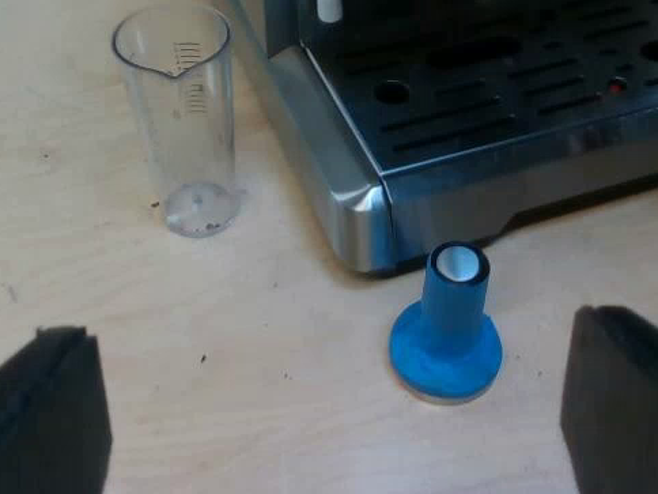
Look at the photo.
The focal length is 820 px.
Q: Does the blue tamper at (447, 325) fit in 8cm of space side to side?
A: Yes
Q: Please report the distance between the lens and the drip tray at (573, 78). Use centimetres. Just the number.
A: 43.3
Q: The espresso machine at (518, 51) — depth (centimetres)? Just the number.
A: 45.7
